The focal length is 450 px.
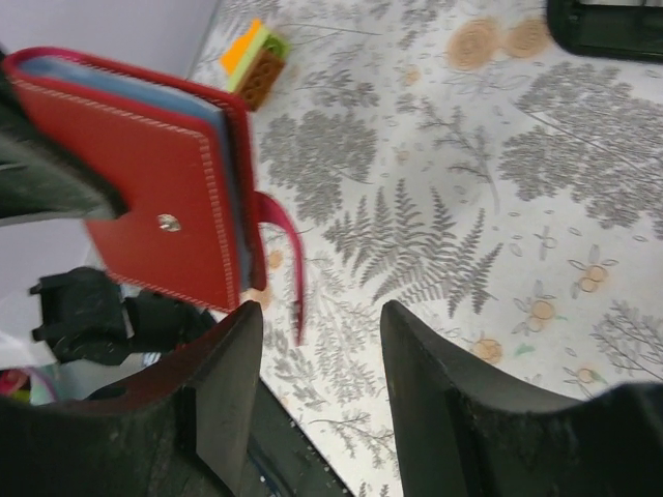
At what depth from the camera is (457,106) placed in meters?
0.33

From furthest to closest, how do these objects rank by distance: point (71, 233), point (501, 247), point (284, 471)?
point (71, 233) > point (284, 471) > point (501, 247)

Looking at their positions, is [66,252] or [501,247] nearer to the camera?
[501,247]

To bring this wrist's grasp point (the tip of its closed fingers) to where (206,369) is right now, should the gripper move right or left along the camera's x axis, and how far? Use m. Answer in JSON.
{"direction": "left", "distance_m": 0.021}

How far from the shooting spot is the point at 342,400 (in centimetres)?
36.2

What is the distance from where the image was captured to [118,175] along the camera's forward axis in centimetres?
15.4

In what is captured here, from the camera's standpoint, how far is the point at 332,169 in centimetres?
40.6

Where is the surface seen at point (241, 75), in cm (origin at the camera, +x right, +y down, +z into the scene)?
(-9.3, -18.0, 46.4)

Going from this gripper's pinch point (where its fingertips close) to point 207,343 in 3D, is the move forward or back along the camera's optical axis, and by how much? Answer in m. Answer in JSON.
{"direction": "back", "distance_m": 0.048}

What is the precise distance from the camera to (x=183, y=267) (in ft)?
0.60

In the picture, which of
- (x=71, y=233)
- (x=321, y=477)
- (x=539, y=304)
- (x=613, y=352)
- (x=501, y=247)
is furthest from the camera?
(x=71, y=233)

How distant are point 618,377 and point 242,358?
227mm

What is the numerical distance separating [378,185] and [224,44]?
0.33 metres

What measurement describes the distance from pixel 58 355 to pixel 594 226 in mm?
445

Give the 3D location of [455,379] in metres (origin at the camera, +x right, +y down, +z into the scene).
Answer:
(0.022, 0.024, 0.080)

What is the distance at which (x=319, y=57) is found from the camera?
1.440 feet

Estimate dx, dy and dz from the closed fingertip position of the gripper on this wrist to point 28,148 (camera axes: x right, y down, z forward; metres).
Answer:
(-0.101, -0.055, 0.003)

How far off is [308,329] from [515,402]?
33.7 cm

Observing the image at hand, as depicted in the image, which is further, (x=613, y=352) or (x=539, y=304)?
(x=539, y=304)

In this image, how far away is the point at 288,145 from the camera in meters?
0.45

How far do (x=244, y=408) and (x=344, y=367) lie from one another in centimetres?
25.6

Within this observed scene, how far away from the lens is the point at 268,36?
451 mm

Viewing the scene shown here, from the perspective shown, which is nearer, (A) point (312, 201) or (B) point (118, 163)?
(B) point (118, 163)

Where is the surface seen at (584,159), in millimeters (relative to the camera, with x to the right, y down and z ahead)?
(153, -53, 272)

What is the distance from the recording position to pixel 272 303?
43.1 cm

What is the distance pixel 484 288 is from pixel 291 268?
7.27 inches

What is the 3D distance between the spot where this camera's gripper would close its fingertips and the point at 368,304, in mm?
213
